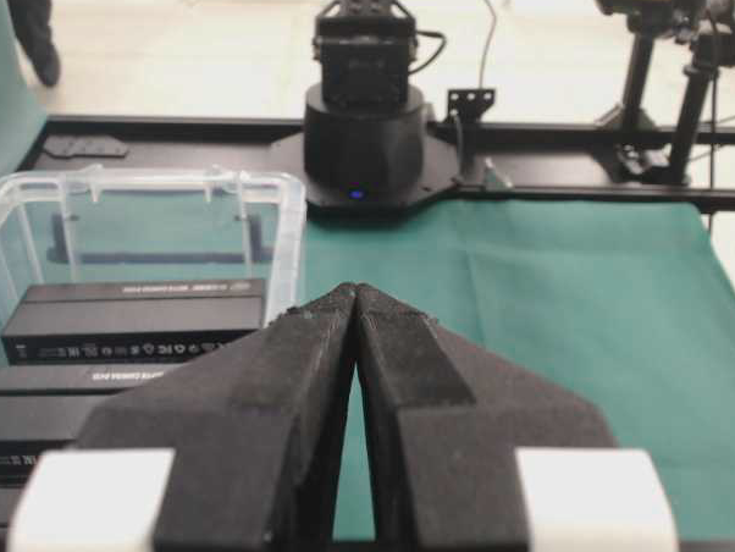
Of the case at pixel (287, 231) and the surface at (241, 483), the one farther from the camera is the case at pixel (287, 231).
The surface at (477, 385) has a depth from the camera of 9.9 centimeters.
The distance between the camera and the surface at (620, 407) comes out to 52.4 centimeters.
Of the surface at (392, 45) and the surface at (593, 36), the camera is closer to the surface at (392, 45).
